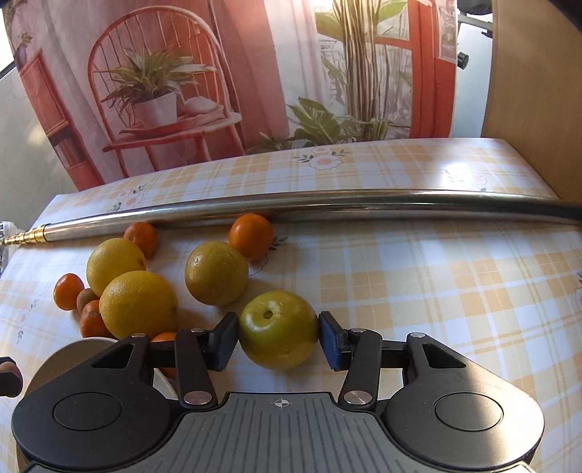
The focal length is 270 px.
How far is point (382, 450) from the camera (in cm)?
4.0
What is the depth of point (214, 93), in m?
0.541
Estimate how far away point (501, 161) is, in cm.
26.9
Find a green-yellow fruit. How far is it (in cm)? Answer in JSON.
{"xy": [276, 346], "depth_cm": 12.1}
